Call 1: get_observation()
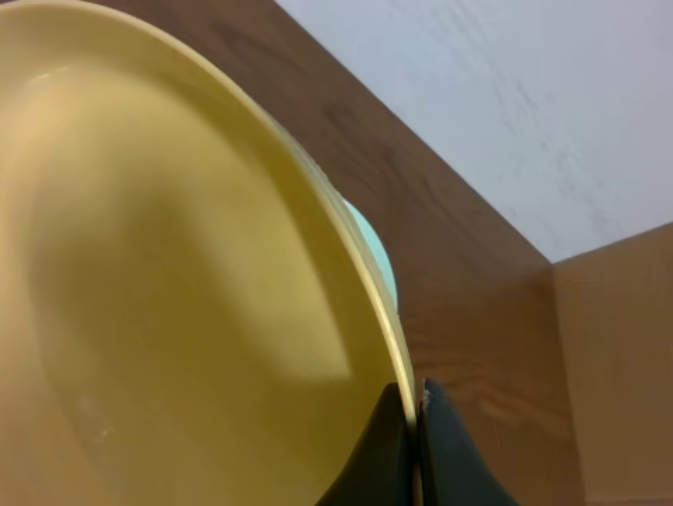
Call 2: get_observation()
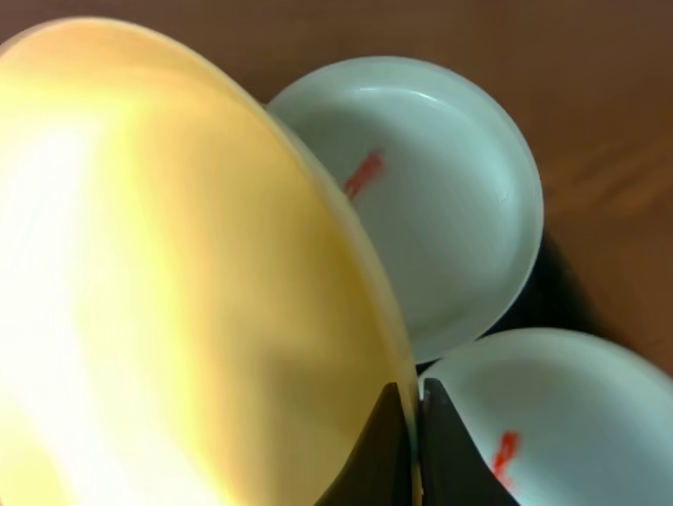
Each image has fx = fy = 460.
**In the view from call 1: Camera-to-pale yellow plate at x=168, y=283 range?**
4.5 inches

